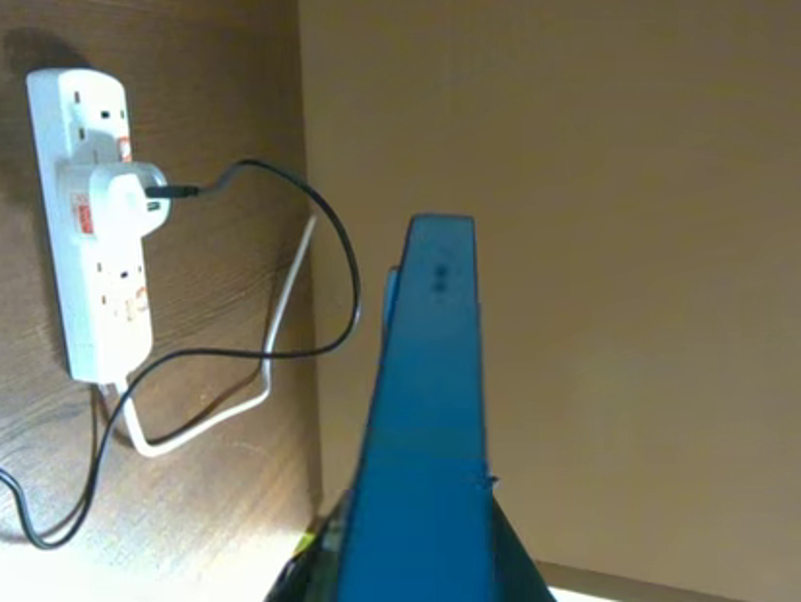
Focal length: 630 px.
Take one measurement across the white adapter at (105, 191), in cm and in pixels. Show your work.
Real span ≈ 20.3 cm
Opposite edges: (87, 71), (132, 369)
Apparent span = √((132 - 87)² + (369 - 71)²) = 301 px
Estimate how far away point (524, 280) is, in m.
0.760
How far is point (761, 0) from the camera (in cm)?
61.5
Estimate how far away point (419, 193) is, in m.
0.764
